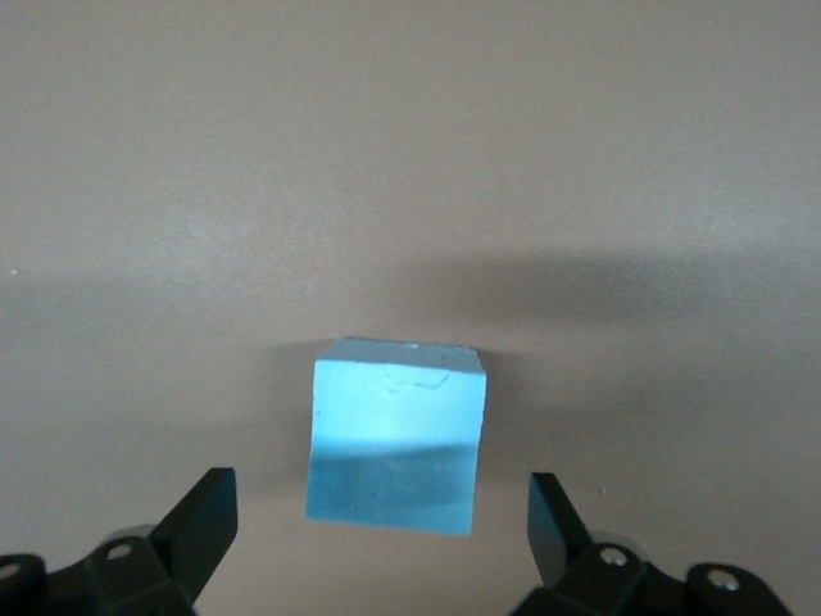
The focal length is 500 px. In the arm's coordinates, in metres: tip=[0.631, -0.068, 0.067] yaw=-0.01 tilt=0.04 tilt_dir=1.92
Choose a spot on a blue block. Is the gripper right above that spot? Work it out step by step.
Blue block: at (394, 436)
Going straight down, the gripper lands at: (384, 496)
Error right in the image ≈ 0.004 m
Error up in the image ≈ 0.021 m
Image right, in the arm's axes = (cos(yaw), sin(yaw)) = (cos(-0.01), sin(-0.01)) = (1.000, -0.010)
Image up, in the arm's axes = (-sin(yaw), cos(yaw)) = (0.010, 1.000)
Move = error right × image right + error up × image up = 0.004 × (1.000, -0.010) + 0.021 × (0.010, 1.000) = (0.004, 0.021) m
Goal = tip + move = (0.631, -0.068) + (0.004, 0.021) = (0.635, -0.047) m
Distance to move = √(0.004² + 0.021²) = 0.021 m
Lined up (within 0.02 m)? 0.021 ≥ 0.02, so no
